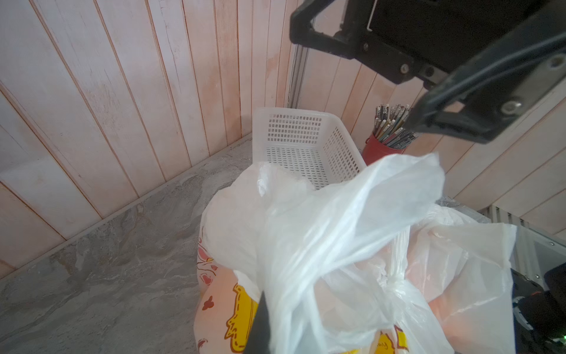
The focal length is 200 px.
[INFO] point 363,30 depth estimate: 5.6in.
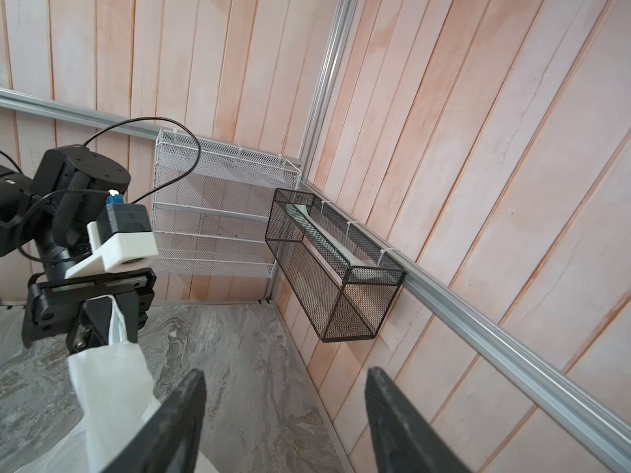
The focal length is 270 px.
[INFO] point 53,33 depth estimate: 17.7in.
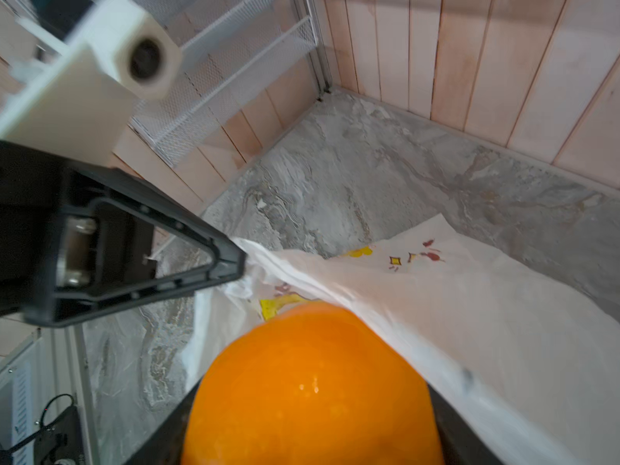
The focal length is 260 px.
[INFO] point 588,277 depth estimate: 11.1in.
